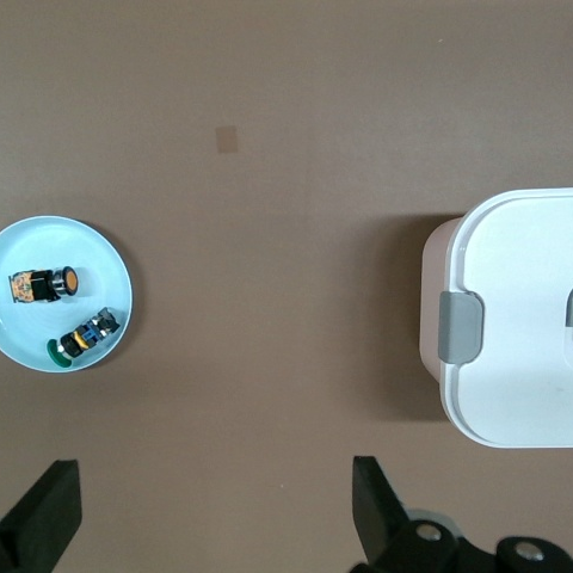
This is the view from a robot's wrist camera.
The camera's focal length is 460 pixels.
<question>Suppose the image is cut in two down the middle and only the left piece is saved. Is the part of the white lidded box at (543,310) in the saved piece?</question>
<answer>no</answer>
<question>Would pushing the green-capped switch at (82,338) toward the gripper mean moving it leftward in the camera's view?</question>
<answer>no</answer>
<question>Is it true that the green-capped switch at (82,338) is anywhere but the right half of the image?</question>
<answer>yes</answer>
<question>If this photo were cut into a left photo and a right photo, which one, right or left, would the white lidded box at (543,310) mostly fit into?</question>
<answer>right</answer>
